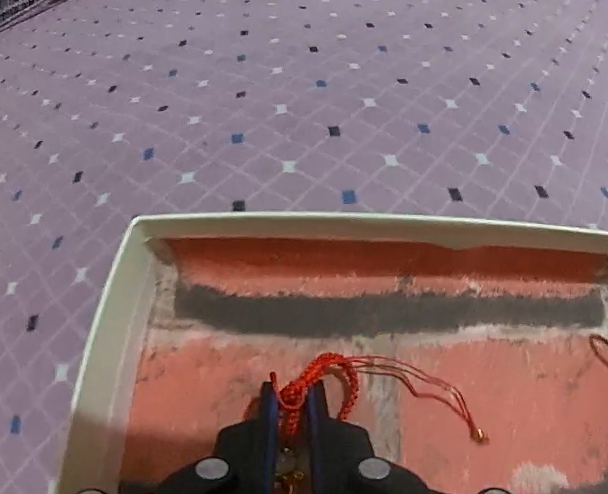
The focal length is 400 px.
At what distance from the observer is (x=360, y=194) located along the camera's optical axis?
0.189 metres

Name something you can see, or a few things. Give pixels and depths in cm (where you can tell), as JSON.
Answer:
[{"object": "white-rimmed tray", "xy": [107, 315], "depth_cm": 12.5}, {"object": "red cord bracelet", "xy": [316, 371]}]

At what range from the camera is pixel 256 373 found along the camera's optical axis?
140 mm

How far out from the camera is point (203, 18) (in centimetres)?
34.4

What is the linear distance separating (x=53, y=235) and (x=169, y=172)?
0.075 meters

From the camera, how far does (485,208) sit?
182mm

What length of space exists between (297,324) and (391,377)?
41mm

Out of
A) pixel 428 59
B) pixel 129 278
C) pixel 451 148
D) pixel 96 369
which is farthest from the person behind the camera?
pixel 428 59

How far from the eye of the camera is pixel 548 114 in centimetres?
22.7

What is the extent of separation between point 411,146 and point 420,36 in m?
0.152

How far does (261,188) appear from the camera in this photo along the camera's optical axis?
194 mm

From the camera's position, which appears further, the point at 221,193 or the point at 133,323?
the point at 221,193

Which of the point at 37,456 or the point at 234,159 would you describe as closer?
the point at 37,456

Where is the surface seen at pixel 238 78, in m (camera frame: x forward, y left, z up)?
(0.259, 0.044, 0.118)

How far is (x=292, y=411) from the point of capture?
128 mm

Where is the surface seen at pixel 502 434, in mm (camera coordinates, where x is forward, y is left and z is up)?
(120, -73, -66)

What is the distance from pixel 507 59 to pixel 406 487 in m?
0.323

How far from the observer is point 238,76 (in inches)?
10.27
